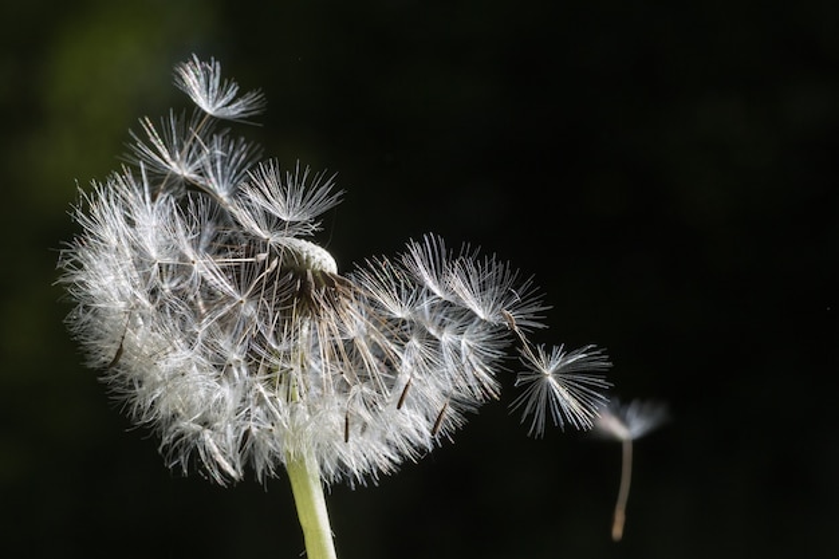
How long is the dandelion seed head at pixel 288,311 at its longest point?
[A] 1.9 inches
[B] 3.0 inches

[A]

